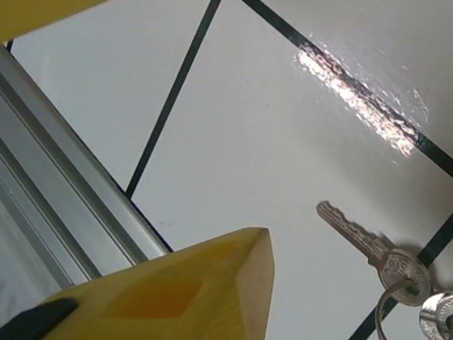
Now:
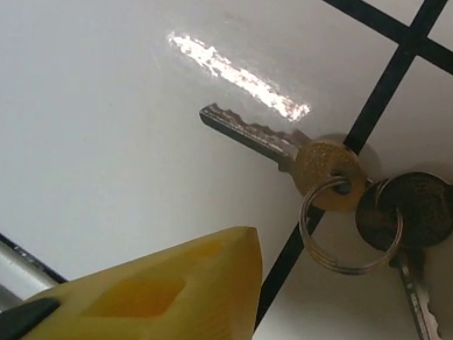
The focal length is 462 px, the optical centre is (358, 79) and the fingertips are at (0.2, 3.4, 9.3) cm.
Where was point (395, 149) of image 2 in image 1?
out of view
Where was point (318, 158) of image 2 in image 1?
[397, 263]
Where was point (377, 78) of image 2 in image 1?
[451, 212]
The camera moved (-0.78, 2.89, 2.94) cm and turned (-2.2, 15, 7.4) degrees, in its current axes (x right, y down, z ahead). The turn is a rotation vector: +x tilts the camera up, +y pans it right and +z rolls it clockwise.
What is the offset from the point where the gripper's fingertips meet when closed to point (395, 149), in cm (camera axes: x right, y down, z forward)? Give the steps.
In image 1: out of view, so can't triangulate
Depth by eye ≈ 9.4 cm
Right of the camera = (x − centre x) × depth / focal length = (395 − 358) × 9.4 / 462 = 0.8 cm
Down from the camera = (y − centre y) × depth / focal length = (149 − 79) × 9.4 / 462 = 1.4 cm
From the fingertips = (right, down, depth) − fingertips = (0.8, 1.4, 9.4) − (0.2, 3.4, 9.3) = (0.6, -2.0, 0.1) cm
Between the fingers? maybe
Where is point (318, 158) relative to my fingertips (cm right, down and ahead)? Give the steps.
In image 1: (397, 263)
Lens distortion: small
Without the rotation = (397, 263) rotated by (2.2, -15, -7.4) degrees = (298, 245)
Parallax in y = 245 − 158 = 87 px
Pixels from centre = 245 − 79 = 166 px
Depth = (focal length × move down − pixels from centre × move ahead) / parallax = (462 × 2.89 − 166 × 2.94) / 87 = (1335.18 − 488.04) / 87 = 847.14 / 87 = 9.7 cm
Right of the camera = (x − centre x) × depth / focal length = (318 − 358) × 9.7 / 462 = -0.8 cm
Down from the camera = (y − centre y) × depth / focal length = (158 − 79) × 9.7 / 462 = 1.7 cm
From the fingertips = (right, down, depth) − fingertips = (-0.8, 1.7, 9.7) − (0.2, 3.4, 9.3) = (-1.0, -1.7, 0.4) cm
Between the fingers? maybe
